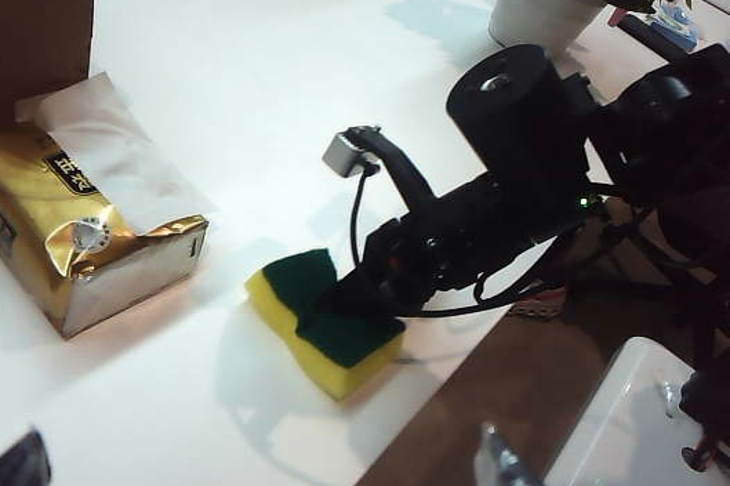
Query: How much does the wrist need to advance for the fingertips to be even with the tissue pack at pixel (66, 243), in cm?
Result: The approach-axis offset between the TCP and the tissue pack at pixel (66, 243) is 23.9 centimetres.
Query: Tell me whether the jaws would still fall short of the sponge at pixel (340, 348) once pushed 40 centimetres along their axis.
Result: no
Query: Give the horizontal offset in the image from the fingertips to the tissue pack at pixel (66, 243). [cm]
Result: To line the gripper up with the tissue pack at pixel (66, 243), it needs to move 14.0 centimetres to the left.
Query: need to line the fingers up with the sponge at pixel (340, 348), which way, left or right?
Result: Relative to the gripper, the sponge at pixel (340, 348) is on the right.
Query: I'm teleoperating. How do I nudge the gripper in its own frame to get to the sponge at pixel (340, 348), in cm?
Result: The hand-frame displacement from the fingertips to the sponge at pixel (340, 348) is 1.8 centimetres to the right, 20.2 centimetres down and 24.9 centimetres forward.
